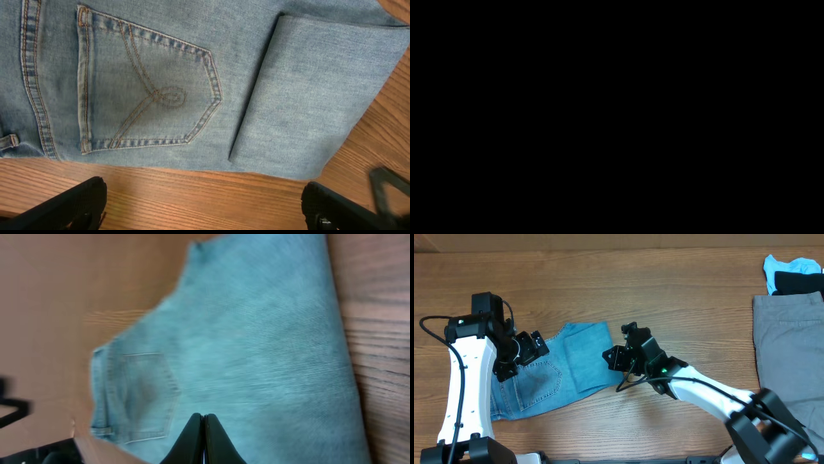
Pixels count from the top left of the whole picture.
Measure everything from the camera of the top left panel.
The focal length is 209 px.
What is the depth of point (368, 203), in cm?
40.1
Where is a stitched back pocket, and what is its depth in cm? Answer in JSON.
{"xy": [144, 96], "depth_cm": 21.6}
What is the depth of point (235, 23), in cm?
20.4
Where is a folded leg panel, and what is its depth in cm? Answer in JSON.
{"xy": [315, 89], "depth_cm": 22.8}
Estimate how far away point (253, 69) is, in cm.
23.0
